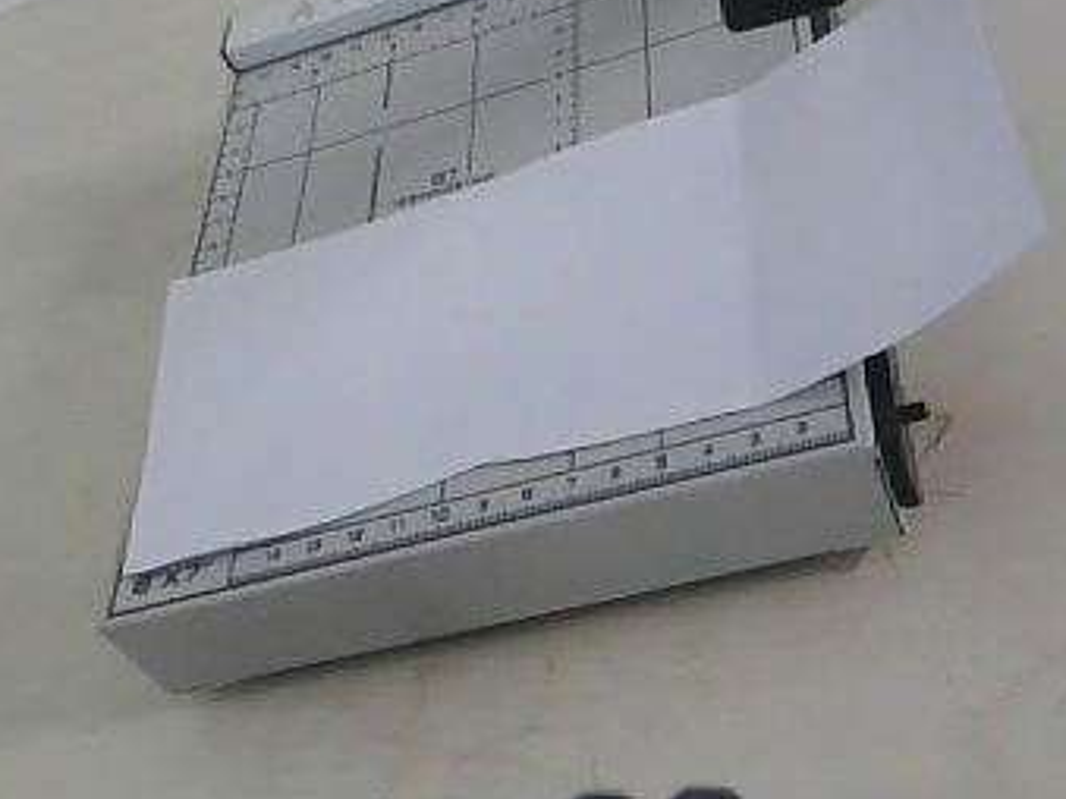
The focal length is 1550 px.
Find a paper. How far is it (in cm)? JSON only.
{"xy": [702, 262], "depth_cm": 35.2}
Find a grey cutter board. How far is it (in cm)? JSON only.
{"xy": [378, 111], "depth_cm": 43.7}
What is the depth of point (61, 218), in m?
0.531
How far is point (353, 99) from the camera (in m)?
0.444
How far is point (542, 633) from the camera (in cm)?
35.1
